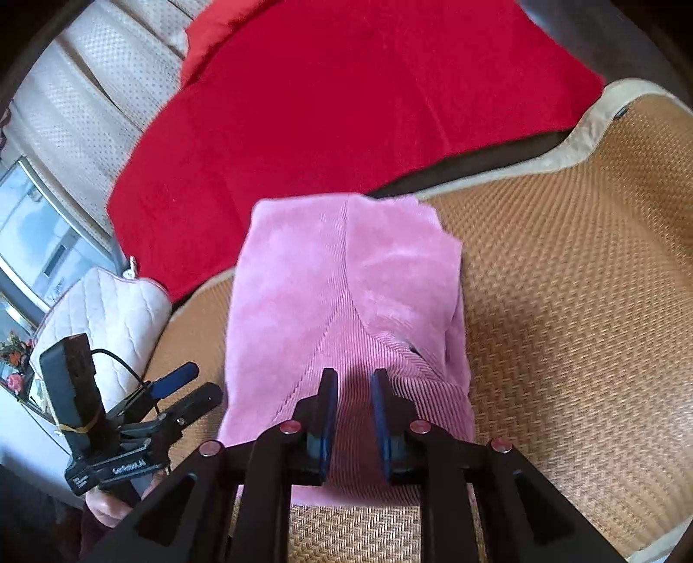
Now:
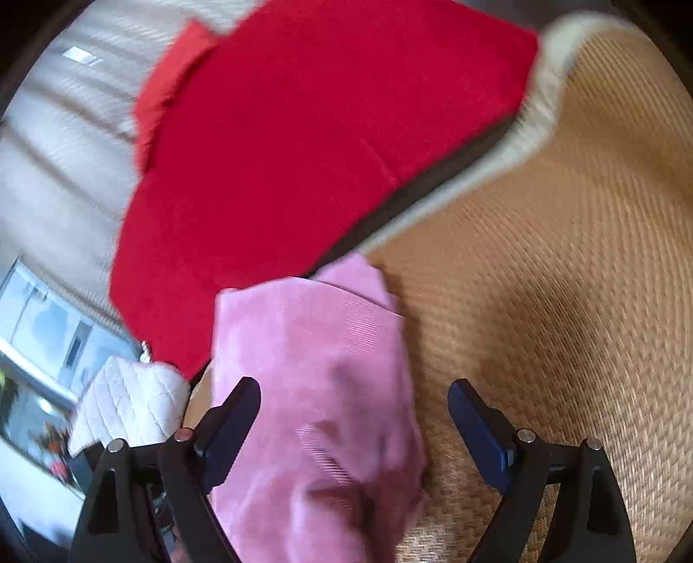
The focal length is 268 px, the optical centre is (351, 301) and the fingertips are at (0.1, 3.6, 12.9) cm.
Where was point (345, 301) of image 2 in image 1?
[411, 223]
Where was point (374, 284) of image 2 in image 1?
[435, 220]
